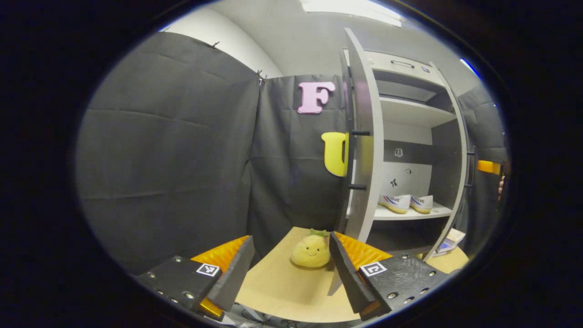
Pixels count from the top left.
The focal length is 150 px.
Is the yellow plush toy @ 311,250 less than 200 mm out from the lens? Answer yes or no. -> No
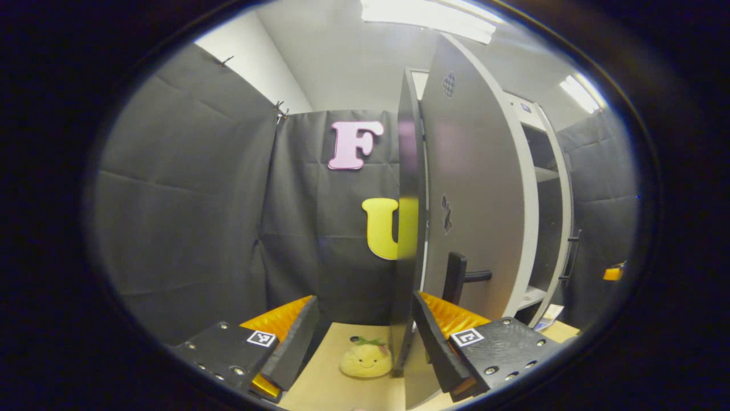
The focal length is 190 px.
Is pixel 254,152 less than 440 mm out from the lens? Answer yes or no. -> No
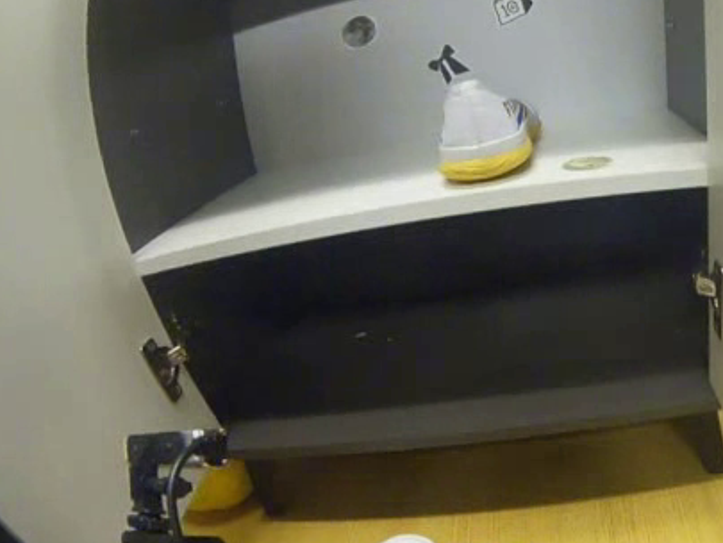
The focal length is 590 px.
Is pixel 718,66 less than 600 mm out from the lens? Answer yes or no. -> Yes
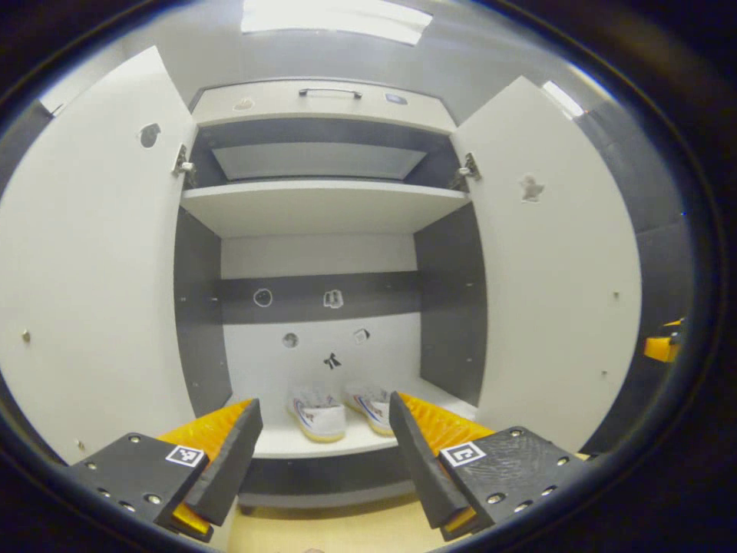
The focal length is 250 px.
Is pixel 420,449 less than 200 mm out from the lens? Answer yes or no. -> Yes
